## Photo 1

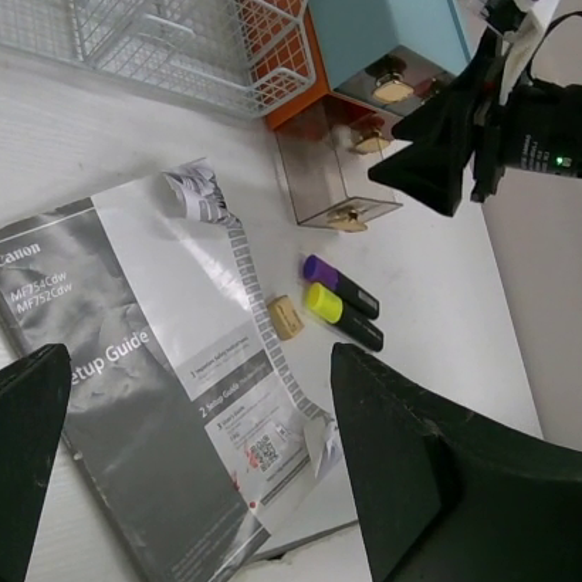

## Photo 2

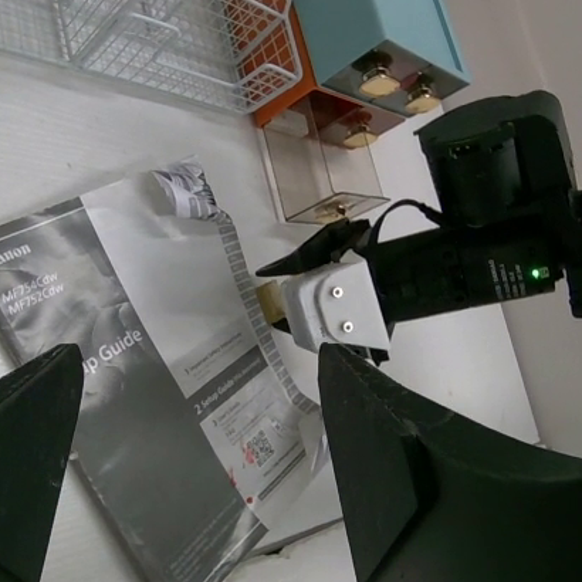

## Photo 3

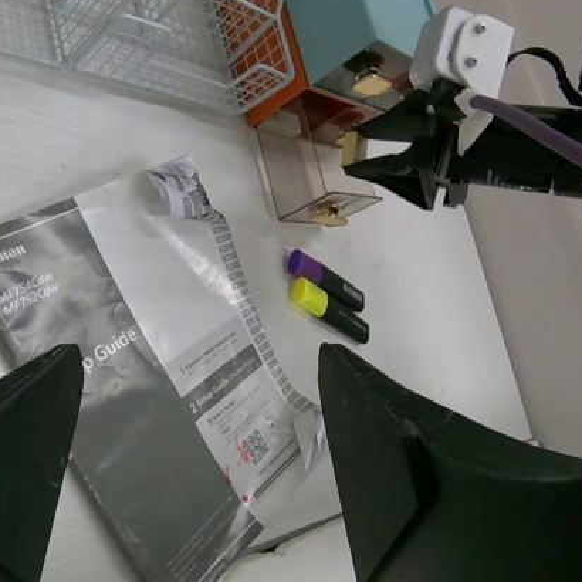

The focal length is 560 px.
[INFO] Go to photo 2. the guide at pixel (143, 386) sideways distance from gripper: left by 4.1 cm
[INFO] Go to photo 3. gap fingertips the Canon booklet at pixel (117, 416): 20.9 cm
